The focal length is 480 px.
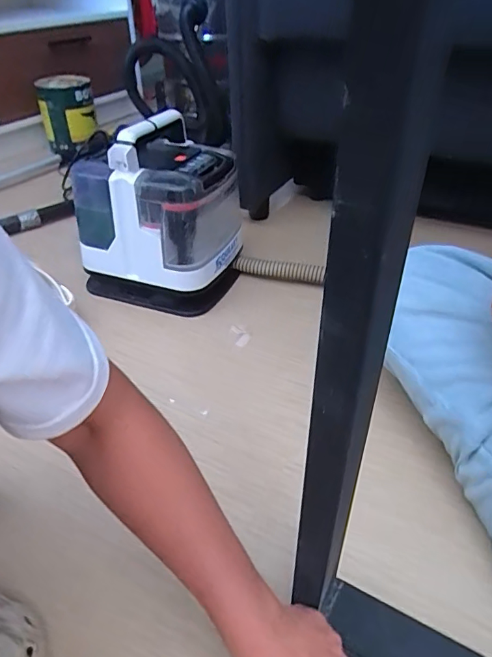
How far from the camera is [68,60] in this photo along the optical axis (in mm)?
1216

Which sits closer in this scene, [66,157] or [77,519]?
[77,519]

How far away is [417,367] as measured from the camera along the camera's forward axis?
0.512 meters

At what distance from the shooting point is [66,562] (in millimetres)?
482

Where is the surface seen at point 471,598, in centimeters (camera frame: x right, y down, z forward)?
(21.2, 25.3, 44.6)

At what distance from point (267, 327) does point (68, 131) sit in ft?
2.887

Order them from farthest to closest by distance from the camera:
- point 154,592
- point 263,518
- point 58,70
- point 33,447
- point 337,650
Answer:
point 58,70, point 33,447, point 263,518, point 154,592, point 337,650

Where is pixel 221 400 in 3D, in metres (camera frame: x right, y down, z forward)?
(-0.033, 0.097, 0.644)

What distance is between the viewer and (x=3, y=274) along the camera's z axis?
0.233 metres

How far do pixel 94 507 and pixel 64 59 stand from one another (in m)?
1.159

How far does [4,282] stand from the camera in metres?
0.233

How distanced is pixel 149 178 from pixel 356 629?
60.3 cm

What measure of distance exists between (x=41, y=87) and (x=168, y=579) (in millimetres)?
1233

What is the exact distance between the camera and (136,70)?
1.471 m

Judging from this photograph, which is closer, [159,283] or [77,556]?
[77,556]

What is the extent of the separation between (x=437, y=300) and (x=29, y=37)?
3.971 ft

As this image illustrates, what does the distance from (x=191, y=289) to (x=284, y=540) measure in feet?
1.324

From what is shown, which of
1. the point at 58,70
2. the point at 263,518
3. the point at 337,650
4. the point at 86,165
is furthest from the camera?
the point at 58,70

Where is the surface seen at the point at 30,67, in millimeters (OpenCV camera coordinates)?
(-546, -661, 1205)

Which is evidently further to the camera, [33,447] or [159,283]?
[159,283]

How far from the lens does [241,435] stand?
597 mm

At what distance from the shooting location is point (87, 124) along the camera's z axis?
49.78 inches

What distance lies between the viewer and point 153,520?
1.078 ft
